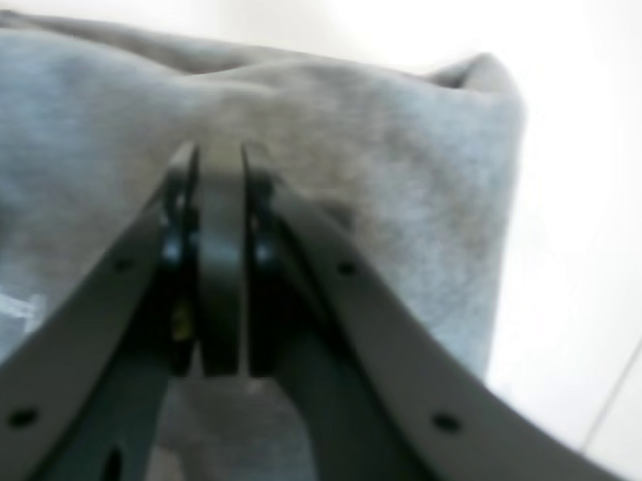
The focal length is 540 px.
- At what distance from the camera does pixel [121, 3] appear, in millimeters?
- 192 mm.
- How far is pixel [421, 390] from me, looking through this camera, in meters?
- 0.065 m.
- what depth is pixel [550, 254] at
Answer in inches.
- 8.1 in.
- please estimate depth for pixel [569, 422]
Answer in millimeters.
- 221 mm.
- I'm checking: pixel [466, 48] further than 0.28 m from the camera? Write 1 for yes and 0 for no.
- 0
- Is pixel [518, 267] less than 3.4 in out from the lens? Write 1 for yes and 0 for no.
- 0
